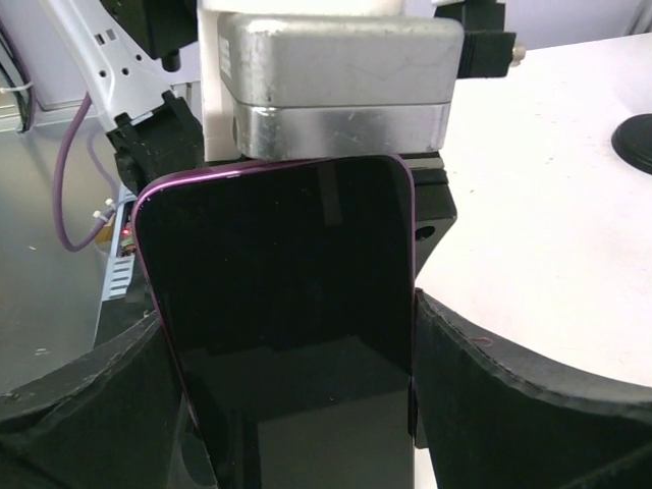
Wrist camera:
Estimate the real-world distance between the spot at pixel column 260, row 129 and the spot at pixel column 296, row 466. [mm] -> 109 millimeters.
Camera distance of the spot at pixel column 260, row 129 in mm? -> 85 millimeters.
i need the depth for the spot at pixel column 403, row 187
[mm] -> 110 millimeters.
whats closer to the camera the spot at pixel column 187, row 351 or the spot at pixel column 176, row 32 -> The spot at pixel column 187, row 351.
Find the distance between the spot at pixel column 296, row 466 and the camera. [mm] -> 141 millimeters.
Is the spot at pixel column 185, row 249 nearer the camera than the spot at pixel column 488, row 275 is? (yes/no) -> Yes.
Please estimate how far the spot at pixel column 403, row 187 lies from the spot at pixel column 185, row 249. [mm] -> 56 millimeters.
